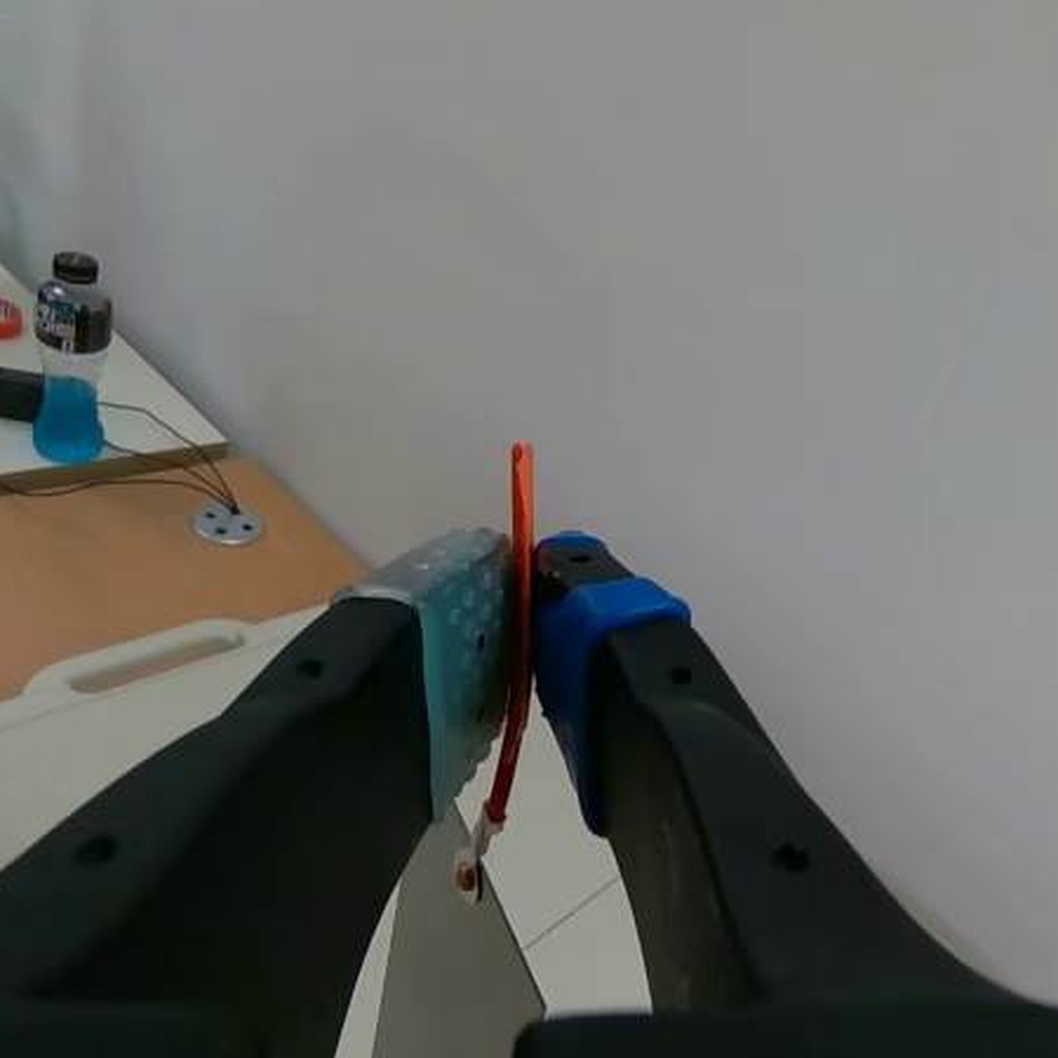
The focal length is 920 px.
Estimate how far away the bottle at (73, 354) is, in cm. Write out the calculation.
Real span ≈ 22.5 cm
Edge pixels: (71, 462), (75, 253)
Span in the image = sqrt((75 - 71)^2 + (462 - 253)^2) = 209 px
Depth = focal length * real span / span in the image = 920 * 22.5 / 209 = 99.0 cm
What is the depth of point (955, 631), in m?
0.646
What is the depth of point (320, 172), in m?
0.936
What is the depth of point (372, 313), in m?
0.937
